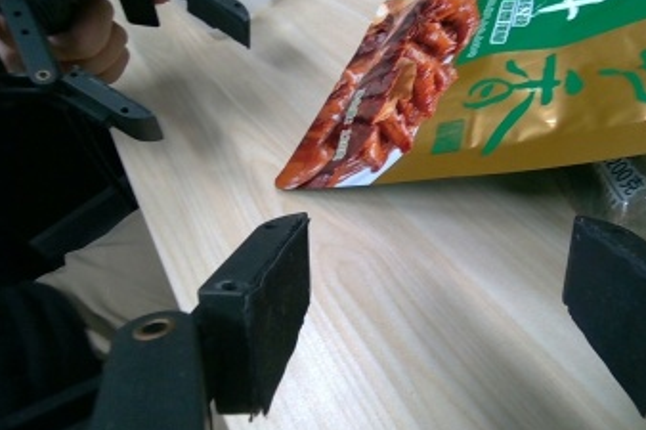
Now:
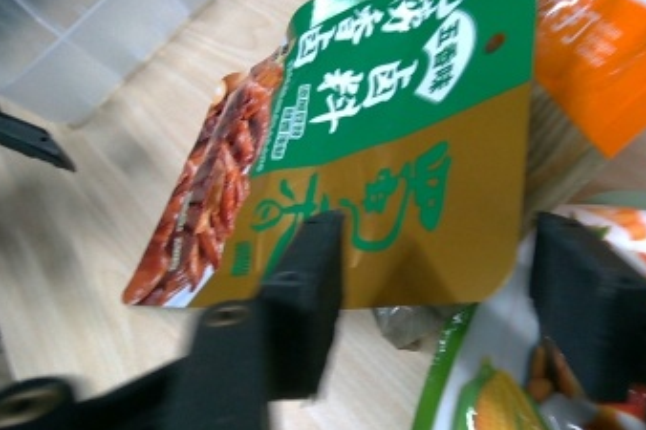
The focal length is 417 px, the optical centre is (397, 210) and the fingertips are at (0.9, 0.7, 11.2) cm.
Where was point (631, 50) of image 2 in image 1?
out of view
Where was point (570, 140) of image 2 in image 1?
out of view
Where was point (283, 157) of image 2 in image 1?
[507, 42]
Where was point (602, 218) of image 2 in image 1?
out of view
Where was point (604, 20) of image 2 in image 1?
out of view
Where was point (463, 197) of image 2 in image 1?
out of view
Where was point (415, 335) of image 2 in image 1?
out of view
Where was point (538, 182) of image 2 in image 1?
out of view
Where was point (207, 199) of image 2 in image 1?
[391, 90]
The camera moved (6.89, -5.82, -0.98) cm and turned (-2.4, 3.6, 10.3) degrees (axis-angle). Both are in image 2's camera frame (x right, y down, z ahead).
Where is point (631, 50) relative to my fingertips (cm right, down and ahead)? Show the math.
Same point in image 1: out of view, so can't triangulate
Estimated depth ≈ 11.7 cm
Right of the camera = (x − centre x) × depth ÷ focal length = (631 − 397) × 11.7 ÷ 417 = 6.6 cm
Down from the camera = (y − centre y) × depth ÷ focal length = (50 − 210) × 11.7 ÷ 417 = -4.5 cm
From the fingertips = (right, down, depth) − fingertips = (6.6, -4.5, 11.7) − (0.9, 0.7, 11.2) = (5.7, -5.2, 0.5) cm
Between the fingers? no
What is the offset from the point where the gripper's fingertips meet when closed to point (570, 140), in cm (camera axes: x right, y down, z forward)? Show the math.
Same point in image 1: out of view, so can't triangulate
Estimated depth ≈ 11.9 cm
Right of the camera = (x − centre x) × depth ÷ focal length = (570 − 397) × 11.9 ÷ 417 = 4.9 cm
Down from the camera = (y − centre y) × depth ÷ focal length = (140 − 210) × 11.9 ÷ 417 = -2.0 cm
From the fingertips = (right, down, depth) − fingertips = (4.9, -2.0, 11.9) − (0.9, 0.7, 11.2) = (4.0, -2.7, 0.7) cm
Between the fingers? no
